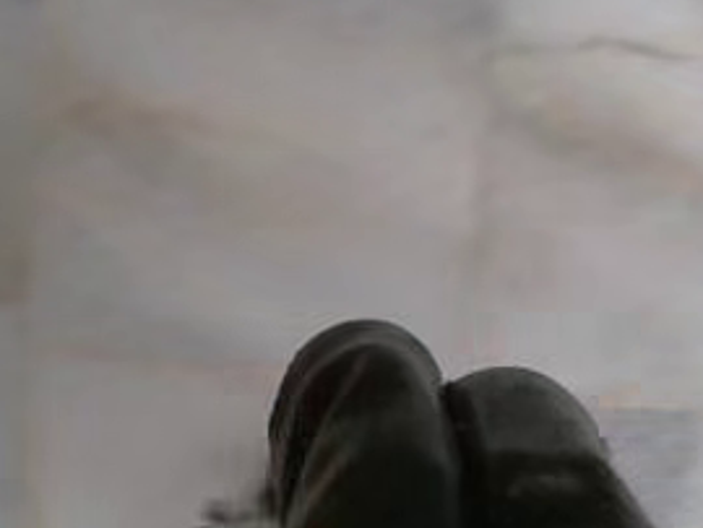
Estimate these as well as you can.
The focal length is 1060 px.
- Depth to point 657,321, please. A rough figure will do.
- about 608 millimetres
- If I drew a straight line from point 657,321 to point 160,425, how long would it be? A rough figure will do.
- about 304 millimetres
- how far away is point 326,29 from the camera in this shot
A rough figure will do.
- about 634 millimetres
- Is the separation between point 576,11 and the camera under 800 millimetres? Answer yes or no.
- yes
